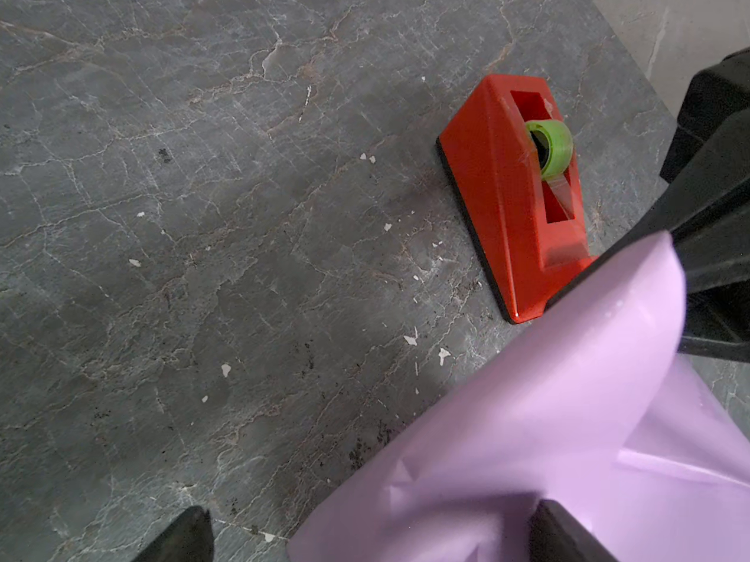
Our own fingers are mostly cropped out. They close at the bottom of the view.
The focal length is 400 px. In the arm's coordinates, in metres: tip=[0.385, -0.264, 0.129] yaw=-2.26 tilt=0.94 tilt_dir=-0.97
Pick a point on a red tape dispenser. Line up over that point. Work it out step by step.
Red tape dispenser: at (504, 143)
Going straight down, the gripper lands at: (283, 516)
Gap right in the image ~ 0.116 m
Gap up in the image ~ 0.207 m
Image right, in the arm's axes = (cos(yaw), sin(yaw)) = (cos(-2.26), sin(-2.26)) = (-0.636, -0.772)
Image up, in the arm's axes = (-sin(yaw), cos(yaw)) = (0.772, -0.636)
Move = gap right * image right + gap up * image up = 0.116 * (-0.636, -0.772) + 0.207 * (0.772, -0.636) = (0.086, -0.221) m
Target = tip + move = (0.385, -0.264) + (0.086, -0.221) = (0.471, -0.485) m
Distance to move = sqrt(0.086**2 + (-0.221)**2) = 0.237 m
Lined up to begin with (within 0.02 m)? 0.237 >= 0.02, so no
